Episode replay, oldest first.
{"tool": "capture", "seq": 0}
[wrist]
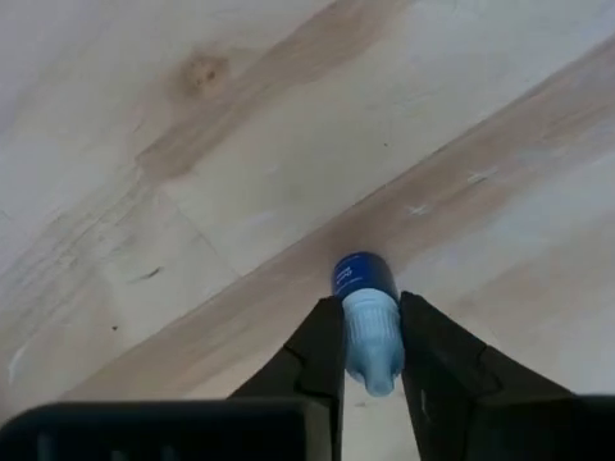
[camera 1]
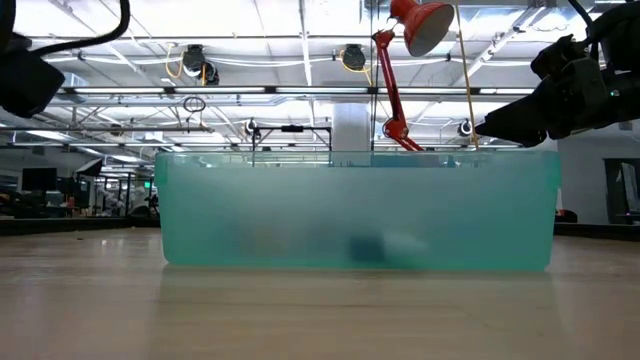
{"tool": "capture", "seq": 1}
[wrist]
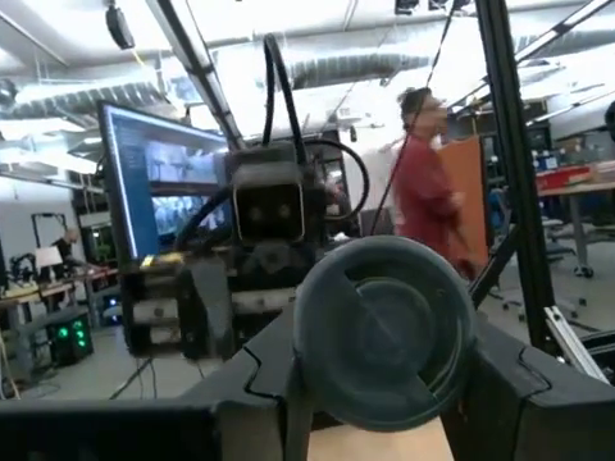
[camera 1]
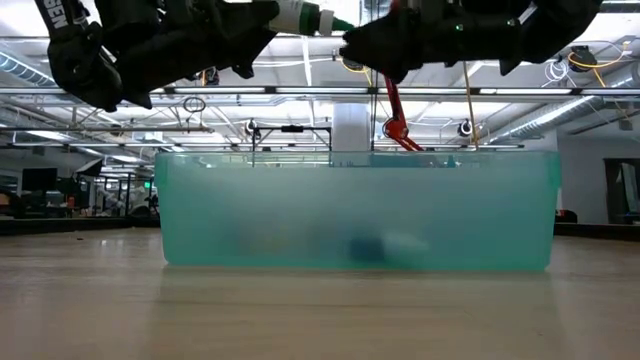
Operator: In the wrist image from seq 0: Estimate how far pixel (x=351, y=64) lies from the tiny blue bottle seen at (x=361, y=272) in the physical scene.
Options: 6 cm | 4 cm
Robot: 6 cm
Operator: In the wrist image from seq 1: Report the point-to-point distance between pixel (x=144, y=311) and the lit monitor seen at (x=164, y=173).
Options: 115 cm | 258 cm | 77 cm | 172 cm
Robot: 115 cm
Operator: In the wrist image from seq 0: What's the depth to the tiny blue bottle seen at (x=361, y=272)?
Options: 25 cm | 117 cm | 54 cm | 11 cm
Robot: 11 cm
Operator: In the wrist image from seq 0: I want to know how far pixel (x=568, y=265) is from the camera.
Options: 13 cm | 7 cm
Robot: 13 cm
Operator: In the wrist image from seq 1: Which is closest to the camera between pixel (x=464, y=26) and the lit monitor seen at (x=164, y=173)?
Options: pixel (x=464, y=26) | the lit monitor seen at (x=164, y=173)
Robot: the lit monitor seen at (x=164, y=173)
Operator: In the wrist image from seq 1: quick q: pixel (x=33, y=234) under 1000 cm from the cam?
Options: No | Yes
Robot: Yes
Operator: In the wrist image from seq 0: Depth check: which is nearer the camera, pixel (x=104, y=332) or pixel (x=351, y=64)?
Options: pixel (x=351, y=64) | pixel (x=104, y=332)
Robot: pixel (x=351, y=64)
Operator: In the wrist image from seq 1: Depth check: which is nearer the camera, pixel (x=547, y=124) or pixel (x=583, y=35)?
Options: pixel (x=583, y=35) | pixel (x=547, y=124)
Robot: pixel (x=583, y=35)
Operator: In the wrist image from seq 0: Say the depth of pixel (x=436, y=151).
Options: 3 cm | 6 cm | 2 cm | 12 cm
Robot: 12 cm
